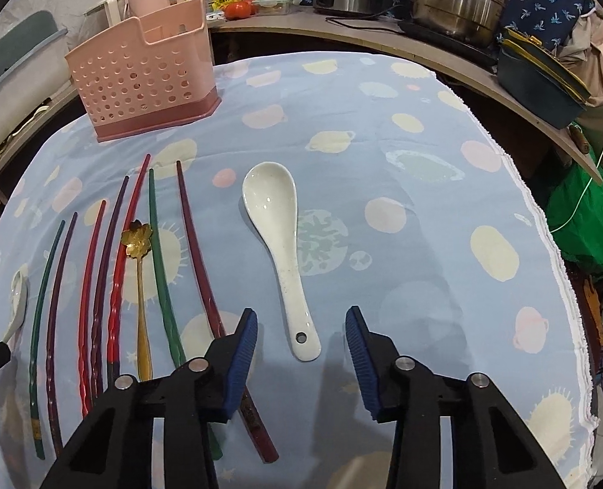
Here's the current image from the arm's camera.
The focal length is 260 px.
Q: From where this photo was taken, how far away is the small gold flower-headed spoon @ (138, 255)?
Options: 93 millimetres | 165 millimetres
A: 165 millimetres
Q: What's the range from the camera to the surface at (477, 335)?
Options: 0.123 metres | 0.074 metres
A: 0.123 metres
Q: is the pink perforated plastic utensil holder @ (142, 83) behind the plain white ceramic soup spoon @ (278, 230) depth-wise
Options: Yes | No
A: Yes
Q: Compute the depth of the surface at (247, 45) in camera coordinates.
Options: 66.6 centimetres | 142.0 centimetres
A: 66.6 centimetres
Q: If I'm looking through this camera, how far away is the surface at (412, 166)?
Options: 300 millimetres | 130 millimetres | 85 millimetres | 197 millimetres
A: 197 millimetres
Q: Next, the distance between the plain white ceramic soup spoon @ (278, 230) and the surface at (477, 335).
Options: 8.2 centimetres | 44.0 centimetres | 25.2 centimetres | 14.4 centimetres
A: 14.4 centimetres
